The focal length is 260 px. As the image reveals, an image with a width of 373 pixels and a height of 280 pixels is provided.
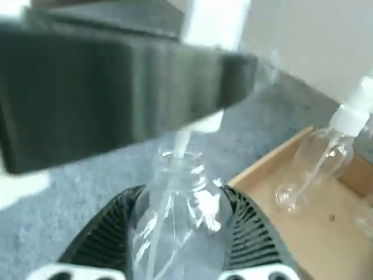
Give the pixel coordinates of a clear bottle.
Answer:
(175,228)

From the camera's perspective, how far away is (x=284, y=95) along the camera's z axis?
42.5 cm

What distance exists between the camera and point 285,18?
17.04 inches

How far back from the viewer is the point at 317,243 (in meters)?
0.26

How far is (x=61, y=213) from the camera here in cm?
24.9

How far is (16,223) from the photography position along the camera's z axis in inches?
9.33

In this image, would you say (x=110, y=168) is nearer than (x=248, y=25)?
Yes

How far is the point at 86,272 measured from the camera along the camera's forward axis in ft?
0.23

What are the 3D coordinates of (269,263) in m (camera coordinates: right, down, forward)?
(0.022, 0.036, 0.077)

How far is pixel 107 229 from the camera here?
0.09 m

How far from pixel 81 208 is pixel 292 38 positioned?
404mm

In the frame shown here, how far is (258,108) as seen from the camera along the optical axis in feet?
1.29

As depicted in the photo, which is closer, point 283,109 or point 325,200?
point 325,200

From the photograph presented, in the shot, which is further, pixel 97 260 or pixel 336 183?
pixel 336 183

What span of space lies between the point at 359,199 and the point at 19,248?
0.35 metres

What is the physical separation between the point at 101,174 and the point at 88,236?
212 millimetres

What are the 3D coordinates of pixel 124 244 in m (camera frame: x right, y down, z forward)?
(-0.023, 0.034, 0.087)

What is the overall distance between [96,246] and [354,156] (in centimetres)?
29.9
